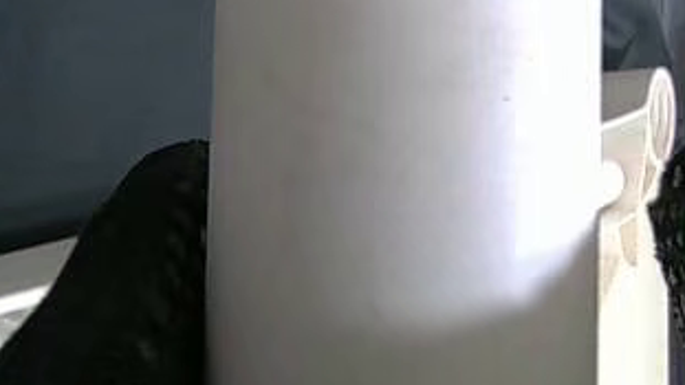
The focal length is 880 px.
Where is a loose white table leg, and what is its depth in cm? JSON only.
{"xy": [408, 84], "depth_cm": 7.0}
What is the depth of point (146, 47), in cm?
23.3
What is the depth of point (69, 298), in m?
0.069
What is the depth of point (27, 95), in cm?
20.3
